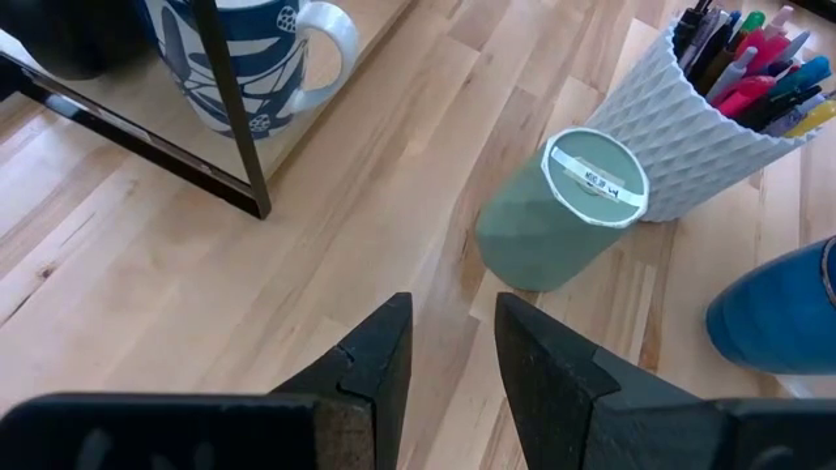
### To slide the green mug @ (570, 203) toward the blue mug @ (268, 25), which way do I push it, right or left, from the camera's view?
Left.

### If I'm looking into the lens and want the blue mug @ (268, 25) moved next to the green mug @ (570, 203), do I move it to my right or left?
Left.

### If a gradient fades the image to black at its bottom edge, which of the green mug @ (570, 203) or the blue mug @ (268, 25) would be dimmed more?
The green mug.

